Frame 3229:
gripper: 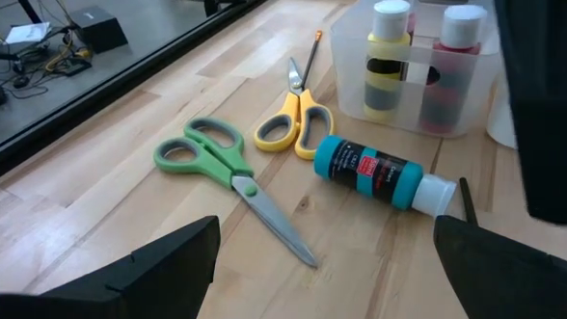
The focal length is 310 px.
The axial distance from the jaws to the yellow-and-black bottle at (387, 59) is 17.3 centimeters.
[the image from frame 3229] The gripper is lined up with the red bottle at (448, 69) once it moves 10.0 centimeters to the right and 4.9 centimeters up.
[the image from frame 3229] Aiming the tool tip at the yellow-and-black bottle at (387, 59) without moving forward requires 5.9 centimeters to the right and 5.6 centimeters up.
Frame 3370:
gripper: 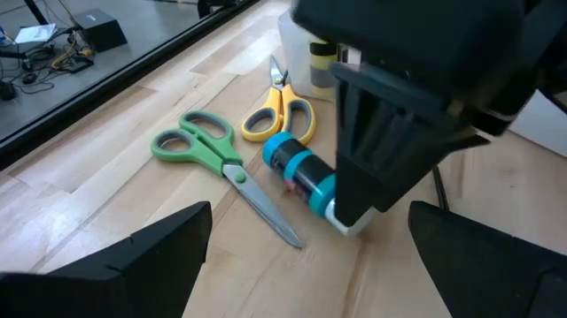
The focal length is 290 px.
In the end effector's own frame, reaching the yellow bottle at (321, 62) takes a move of 2.5 centimeters to the right, 5.1 centimeters up and 21.8 centimeters forward.
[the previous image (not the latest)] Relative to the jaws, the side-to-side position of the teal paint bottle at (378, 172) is 4.4 centimeters to the right.
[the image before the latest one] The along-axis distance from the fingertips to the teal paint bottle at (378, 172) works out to 11.1 centimeters.
